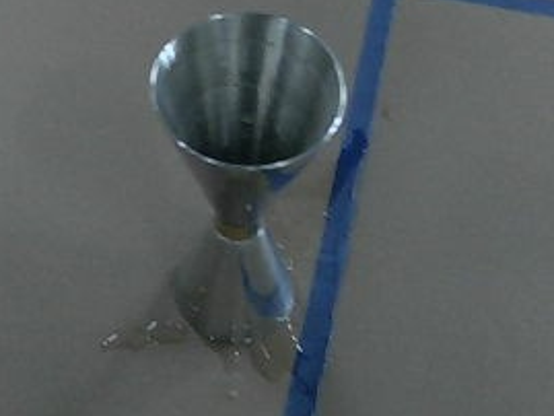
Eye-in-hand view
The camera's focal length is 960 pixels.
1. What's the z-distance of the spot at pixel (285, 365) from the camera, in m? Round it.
Approximately 0.32 meters
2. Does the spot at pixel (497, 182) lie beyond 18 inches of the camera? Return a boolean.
False
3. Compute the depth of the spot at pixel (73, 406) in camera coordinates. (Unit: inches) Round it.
Approximately 12 inches
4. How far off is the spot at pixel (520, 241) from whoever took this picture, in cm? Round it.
Approximately 35 centimeters
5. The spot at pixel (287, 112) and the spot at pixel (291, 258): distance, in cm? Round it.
Approximately 9 centimeters
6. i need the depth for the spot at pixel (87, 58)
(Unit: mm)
Approximately 384 millimeters
